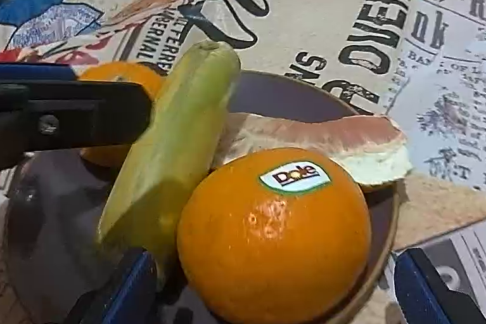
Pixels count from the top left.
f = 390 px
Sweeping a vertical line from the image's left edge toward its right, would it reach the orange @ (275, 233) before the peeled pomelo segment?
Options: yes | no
yes
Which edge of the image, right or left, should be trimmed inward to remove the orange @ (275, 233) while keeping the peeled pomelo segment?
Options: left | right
left
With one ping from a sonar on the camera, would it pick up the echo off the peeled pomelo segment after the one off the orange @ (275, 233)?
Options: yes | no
yes
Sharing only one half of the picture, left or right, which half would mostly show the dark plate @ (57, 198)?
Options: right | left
left
